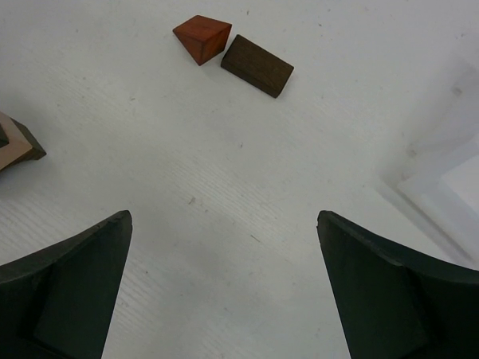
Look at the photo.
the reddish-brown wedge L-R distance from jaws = left: 2 cm
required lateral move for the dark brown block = right
